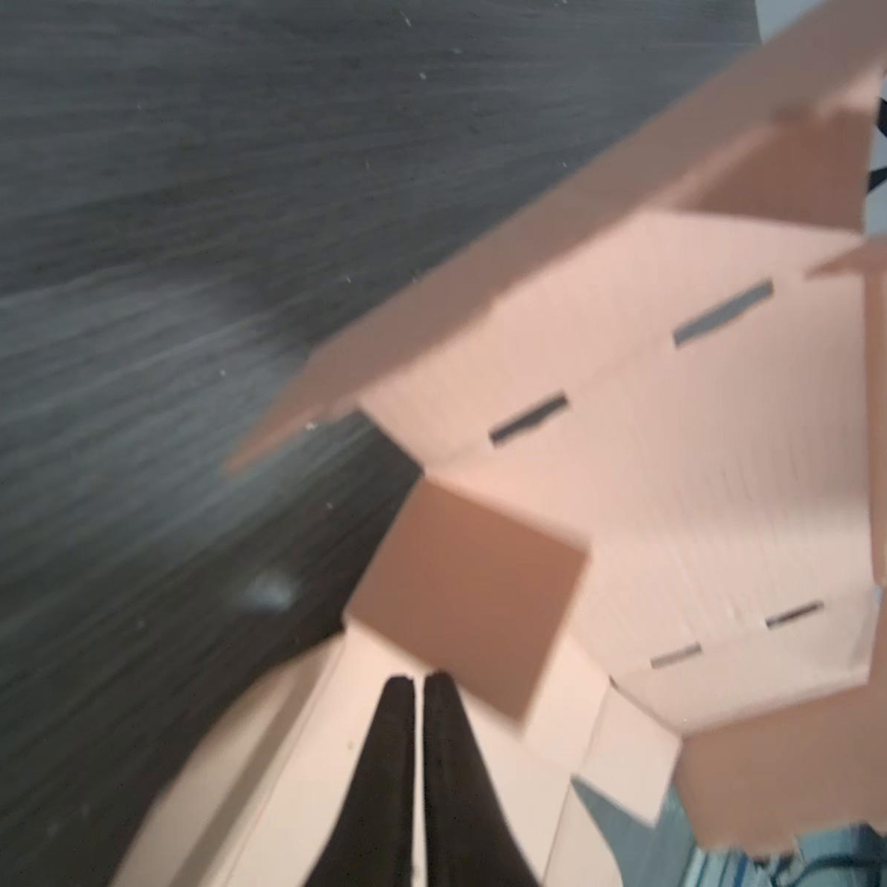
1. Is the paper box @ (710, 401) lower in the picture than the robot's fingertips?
No
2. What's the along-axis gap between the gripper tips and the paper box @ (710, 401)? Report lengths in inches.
About 1.7 inches
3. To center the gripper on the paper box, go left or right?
Right
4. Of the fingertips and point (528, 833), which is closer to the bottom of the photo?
Point (528, 833)
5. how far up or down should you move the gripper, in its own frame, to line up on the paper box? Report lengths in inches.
Up 1.6 inches
